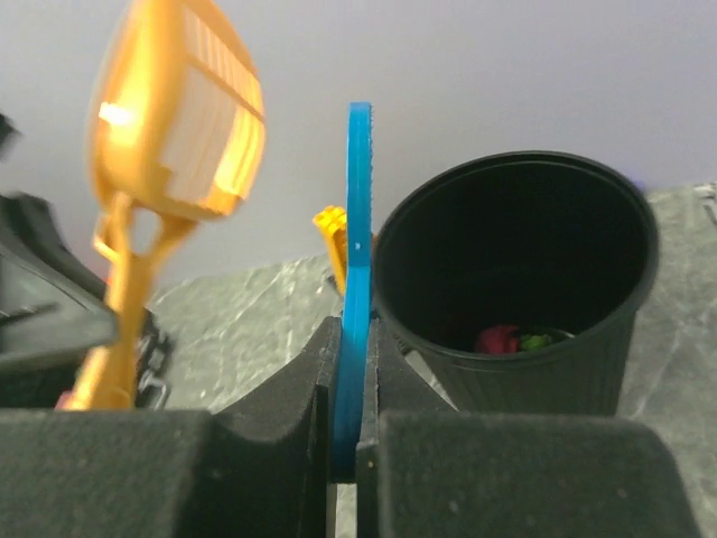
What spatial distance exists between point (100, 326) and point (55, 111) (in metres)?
0.69

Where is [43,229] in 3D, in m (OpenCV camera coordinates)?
(-0.183, -0.023, 0.287)

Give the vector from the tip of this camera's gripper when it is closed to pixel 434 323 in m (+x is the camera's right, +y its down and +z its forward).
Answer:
(0.085, 0.042, 0.389)

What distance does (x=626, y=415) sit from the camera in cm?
53.1

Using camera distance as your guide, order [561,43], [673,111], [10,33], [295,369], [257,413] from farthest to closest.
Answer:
1. [10,33]
2. [673,111]
3. [561,43]
4. [295,369]
5. [257,413]

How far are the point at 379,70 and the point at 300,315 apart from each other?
15.99 inches

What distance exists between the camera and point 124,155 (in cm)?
20.8

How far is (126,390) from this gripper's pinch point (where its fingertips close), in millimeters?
163

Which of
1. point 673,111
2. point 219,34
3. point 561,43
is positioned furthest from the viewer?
point 673,111

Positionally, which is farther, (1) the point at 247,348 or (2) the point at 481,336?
(1) the point at 247,348

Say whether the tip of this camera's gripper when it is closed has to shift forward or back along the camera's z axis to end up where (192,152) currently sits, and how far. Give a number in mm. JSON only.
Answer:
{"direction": "forward", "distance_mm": 79}

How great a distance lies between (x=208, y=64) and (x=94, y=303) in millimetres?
128

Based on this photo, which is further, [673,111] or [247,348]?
[247,348]

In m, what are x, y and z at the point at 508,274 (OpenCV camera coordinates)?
(0.173, 0.006, 0.554)

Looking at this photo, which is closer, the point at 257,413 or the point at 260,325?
the point at 257,413

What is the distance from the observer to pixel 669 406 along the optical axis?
521 mm

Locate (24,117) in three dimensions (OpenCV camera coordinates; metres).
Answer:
(-0.532, -0.242, 0.785)

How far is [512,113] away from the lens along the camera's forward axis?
668 millimetres

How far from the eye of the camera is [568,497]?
0.03m

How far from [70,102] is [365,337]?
81.6 centimetres

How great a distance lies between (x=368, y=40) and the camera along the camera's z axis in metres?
0.62

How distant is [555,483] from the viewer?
3.2 centimetres

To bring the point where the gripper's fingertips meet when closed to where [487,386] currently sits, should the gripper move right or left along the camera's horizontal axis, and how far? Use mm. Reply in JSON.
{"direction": "right", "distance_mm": 103}

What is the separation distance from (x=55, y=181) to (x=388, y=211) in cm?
59.4

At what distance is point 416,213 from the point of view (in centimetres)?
48.6

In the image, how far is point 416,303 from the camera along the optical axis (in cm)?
49.9

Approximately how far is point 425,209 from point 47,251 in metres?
0.33
